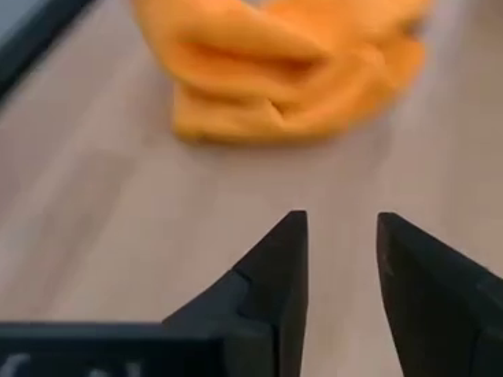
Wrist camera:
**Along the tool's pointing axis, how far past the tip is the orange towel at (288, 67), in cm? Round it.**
20

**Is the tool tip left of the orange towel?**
No

